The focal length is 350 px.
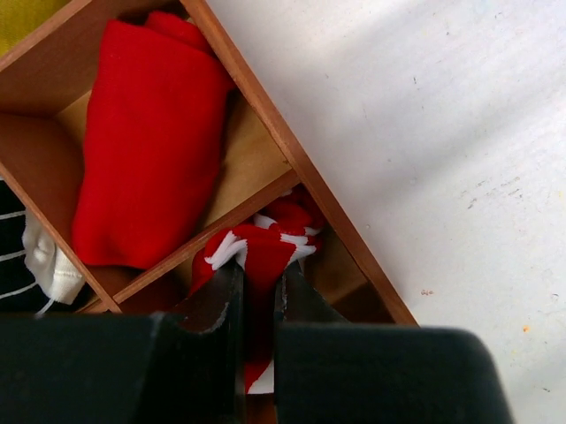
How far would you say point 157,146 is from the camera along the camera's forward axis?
117 millimetres

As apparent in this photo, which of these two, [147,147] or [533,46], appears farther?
[533,46]

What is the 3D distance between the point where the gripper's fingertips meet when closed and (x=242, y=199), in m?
0.030

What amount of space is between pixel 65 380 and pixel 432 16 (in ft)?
0.580

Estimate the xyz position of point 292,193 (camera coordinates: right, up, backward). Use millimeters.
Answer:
(4, 8, -130)

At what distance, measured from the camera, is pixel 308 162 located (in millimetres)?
115

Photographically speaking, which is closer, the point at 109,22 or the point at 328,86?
the point at 109,22

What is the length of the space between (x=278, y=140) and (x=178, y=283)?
0.092m

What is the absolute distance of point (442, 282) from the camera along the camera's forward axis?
17.2cm

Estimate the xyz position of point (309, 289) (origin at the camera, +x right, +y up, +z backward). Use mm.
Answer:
(8, -21, -97)

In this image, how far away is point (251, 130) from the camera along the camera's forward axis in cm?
15.5

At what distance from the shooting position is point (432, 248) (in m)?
0.168

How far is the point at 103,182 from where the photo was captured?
0.117 m

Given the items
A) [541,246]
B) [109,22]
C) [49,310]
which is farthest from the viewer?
[541,246]

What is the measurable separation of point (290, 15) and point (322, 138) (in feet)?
0.179

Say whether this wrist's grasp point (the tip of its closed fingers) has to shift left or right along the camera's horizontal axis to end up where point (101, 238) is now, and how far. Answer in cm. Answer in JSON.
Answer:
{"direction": "left", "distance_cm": 5.8}

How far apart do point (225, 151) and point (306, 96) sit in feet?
0.144

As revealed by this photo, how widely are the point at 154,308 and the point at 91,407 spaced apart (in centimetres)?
12.1

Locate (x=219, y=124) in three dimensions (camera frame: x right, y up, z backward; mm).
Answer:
(-23, 33, -126)

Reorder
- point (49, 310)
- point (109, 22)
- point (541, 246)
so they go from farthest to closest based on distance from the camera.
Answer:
1. point (541, 246)
2. point (49, 310)
3. point (109, 22)

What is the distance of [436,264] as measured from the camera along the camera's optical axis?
17.0 cm

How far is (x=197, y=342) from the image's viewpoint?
0.043 meters

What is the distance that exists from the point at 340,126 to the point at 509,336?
139mm

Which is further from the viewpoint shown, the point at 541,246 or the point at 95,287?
the point at 541,246

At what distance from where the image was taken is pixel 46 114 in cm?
14.9

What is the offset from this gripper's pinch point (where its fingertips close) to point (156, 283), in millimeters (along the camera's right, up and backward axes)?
(-49, -13, -2)

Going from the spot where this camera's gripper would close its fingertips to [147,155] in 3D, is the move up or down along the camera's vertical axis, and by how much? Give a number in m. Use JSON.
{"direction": "up", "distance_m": 0.038}
